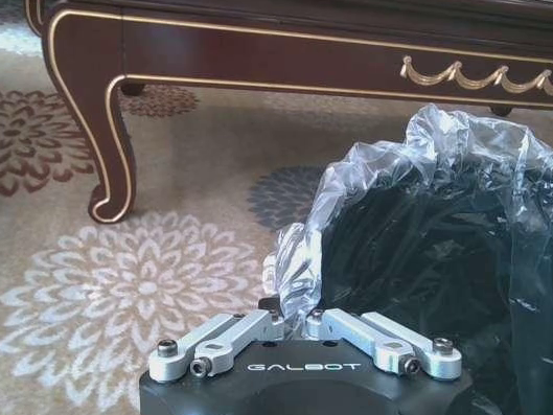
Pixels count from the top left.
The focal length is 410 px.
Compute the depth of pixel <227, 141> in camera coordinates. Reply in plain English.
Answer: The camera sees pixel <227, 141> at a depth of 122.0 centimetres.
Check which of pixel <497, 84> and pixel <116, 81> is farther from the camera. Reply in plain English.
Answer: Of the two, pixel <497, 84> and pixel <116, 81>, the farther is pixel <497, 84>.
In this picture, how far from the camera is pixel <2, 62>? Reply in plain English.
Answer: Pixel <2, 62> is at a depth of 144.2 centimetres.
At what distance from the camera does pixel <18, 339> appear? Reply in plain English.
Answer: The camera is separated from pixel <18, 339> by 60.6 centimetres.
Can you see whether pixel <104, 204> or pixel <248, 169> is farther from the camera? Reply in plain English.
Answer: Comparing pixel <248, 169> and pixel <104, 204>, the more distant object is pixel <248, 169>.
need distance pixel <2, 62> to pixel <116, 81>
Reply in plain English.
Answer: Between pixel <2, 62> and pixel <116, 81>, the distance is 108.5 centimetres.
